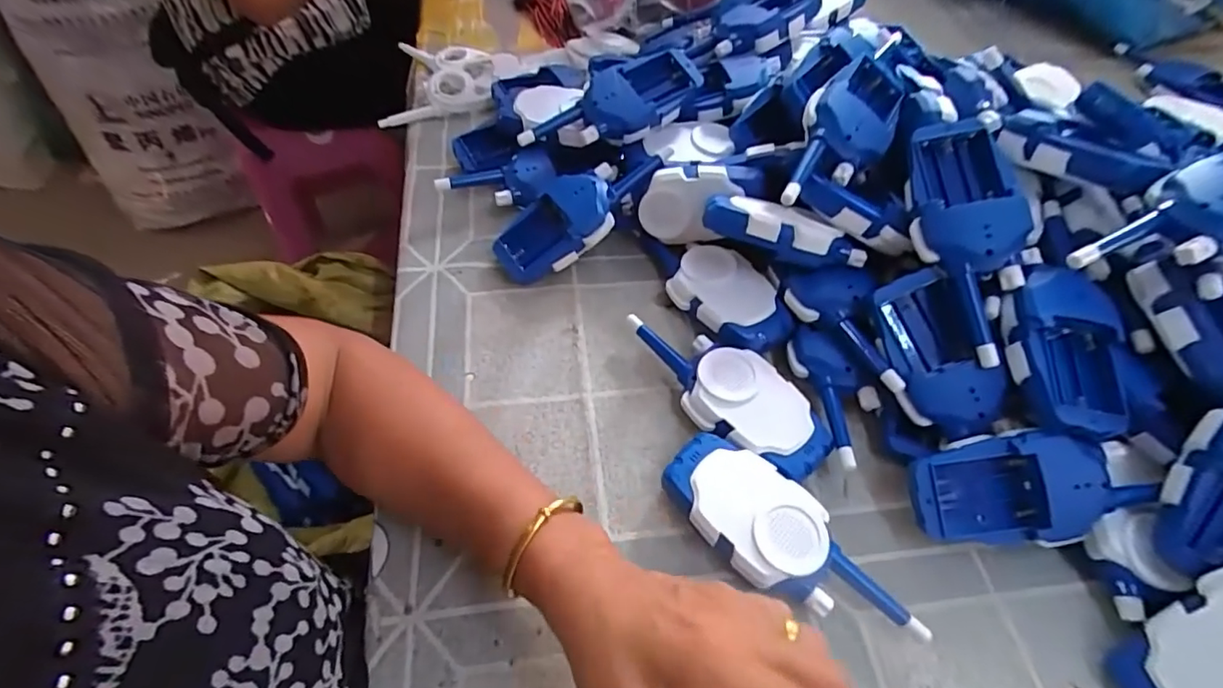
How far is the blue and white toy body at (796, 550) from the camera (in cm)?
33.2
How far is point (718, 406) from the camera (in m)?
0.38
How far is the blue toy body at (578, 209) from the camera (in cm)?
46.4
